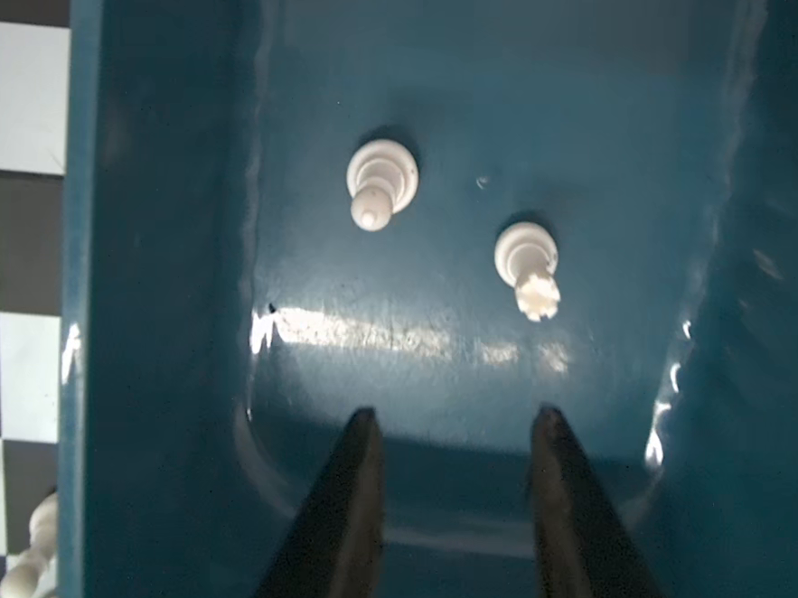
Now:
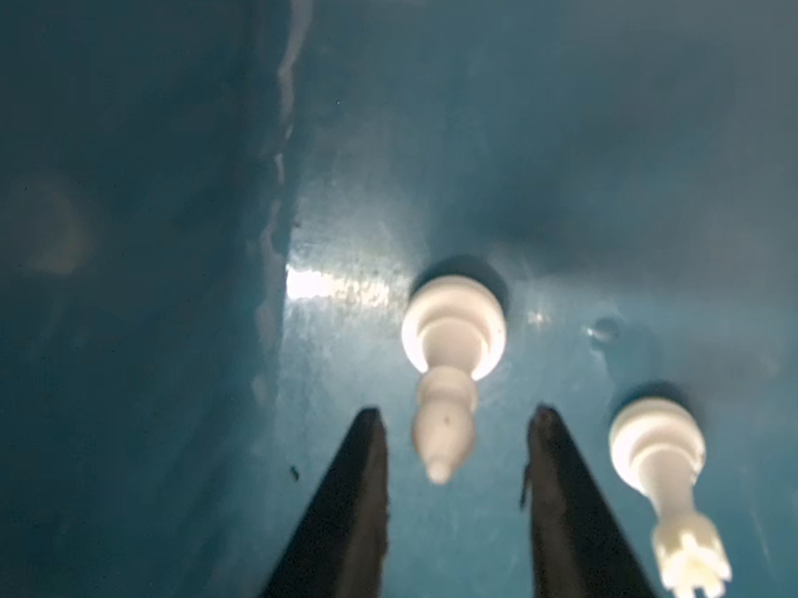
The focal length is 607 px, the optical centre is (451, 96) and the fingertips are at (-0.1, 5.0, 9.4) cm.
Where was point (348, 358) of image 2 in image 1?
[308, 208]
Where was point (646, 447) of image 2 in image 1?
[516, 246]
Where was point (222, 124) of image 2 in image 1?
[227, 25]
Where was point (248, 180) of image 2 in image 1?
[241, 72]
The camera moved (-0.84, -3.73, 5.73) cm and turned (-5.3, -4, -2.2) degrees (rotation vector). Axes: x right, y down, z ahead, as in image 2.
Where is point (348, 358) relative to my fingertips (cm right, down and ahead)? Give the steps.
Match in image 1: (308, 208)
Lens distortion: small
Without the rotation = (308, 208) rotated by (5.3, 4, 2.2) degrees = (351, 145)
Shift in y = 145 − 358 = -213 px
Pixels from centre = 145 − 96 = 49 px
Depth = (focal length × move down − pixels from centre × move ahead) / shift = (607 × (-3.73) − 49 × 5.73) / (-213) = (-2264.11 − 280.77) / (-213) = -2544.88 / (-213) = 11.9 cm
Right of the camera ≈ -2.0 cm
Down from the camera ≈ 4.8 cm
Offset = (right, down, depth) − fingertips = (-2.0, 4.8, 11.9) − (-0.1, 5.0, 9.4) = (-1.9, -0.2, 2.5) cm
Between the fingers? no
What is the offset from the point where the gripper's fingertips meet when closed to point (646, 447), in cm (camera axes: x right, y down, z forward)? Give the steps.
Match in image 1: (516, 246)
Lens distortion: small
Without the rotation = (516, 246) rotated by (5.3, 4, 2.2) degrees = (553, 192)
Shift in y = 192 − 447 = -255 px
Pixels from centre = 192 − 96 = 96 px
Depth = (focal length × move down − pixels from centre × move ahead) / shift = (607 × (-3.73) − 96 × 5.73) / (-255) = (-2264.11 − 550.08) / (-255) = -2814.19 / (-255) = 11.0 cm
Right of the camera ≈ 3.5 cm
Down from the camera ≈ 6.0 cm
Offset = (right, down, depth) − fingertips = (3.5, 6.0, 11.0) − (-0.1, 5.0, 9.4) = (3.6, 1.0, 1.6) cm
Between the fingers? maybe
